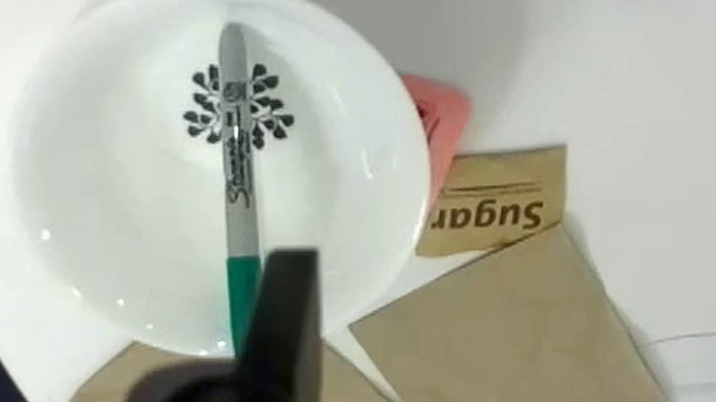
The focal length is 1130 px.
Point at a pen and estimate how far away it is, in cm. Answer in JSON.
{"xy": [238, 175], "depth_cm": 44.2}
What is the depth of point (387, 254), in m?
0.42
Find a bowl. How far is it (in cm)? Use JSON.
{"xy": [107, 175], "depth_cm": 44.0}
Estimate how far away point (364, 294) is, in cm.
42.5
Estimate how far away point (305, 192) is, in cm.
46.9
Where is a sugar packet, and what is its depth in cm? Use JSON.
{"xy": [500, 201], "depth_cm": 47.8}
